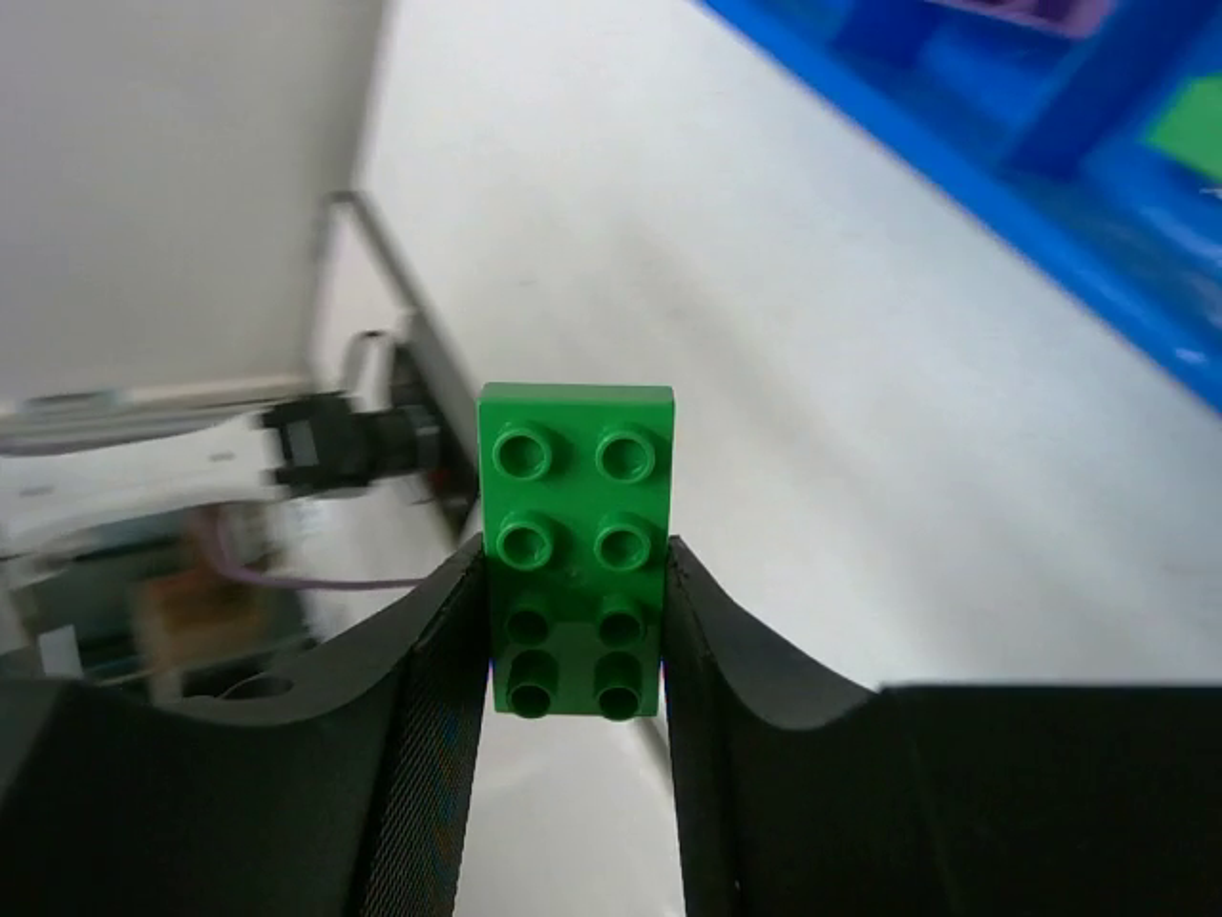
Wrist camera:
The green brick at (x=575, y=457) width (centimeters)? Probably around 3.0 cm.
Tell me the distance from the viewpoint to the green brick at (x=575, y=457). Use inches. Estimated at 4.7 in.
